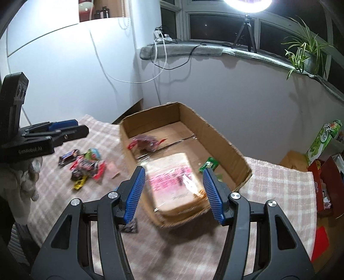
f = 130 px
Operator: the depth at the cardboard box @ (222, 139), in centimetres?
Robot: 23.8 centimetres or so.
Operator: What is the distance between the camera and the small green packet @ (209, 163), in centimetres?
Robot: It's about 25.6 centimetres away.
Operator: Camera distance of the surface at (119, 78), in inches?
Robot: 22.9 inches or so.
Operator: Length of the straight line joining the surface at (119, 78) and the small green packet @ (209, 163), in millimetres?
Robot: roughly 584 millimetres
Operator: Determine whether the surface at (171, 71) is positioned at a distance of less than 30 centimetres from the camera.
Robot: No
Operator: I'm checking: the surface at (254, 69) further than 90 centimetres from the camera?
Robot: No
